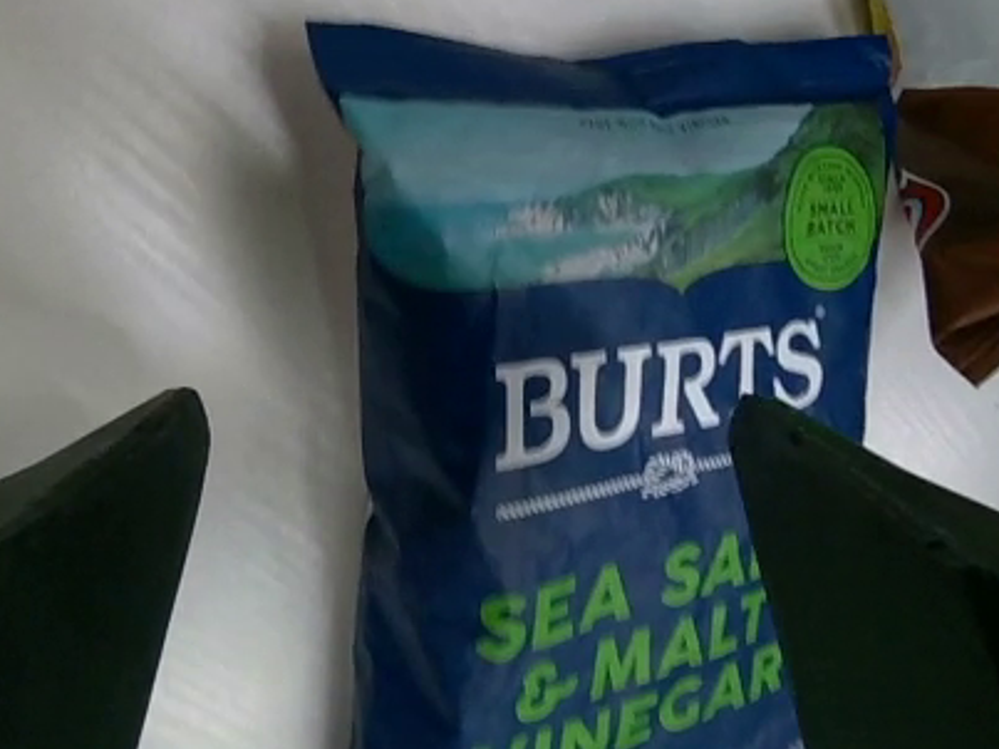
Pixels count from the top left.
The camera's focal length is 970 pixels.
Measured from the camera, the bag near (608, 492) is 0.178 metres away.
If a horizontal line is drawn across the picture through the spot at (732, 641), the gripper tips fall above it.
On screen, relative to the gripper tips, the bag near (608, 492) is lower.
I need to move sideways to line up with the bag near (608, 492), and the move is 0.025 metres right.
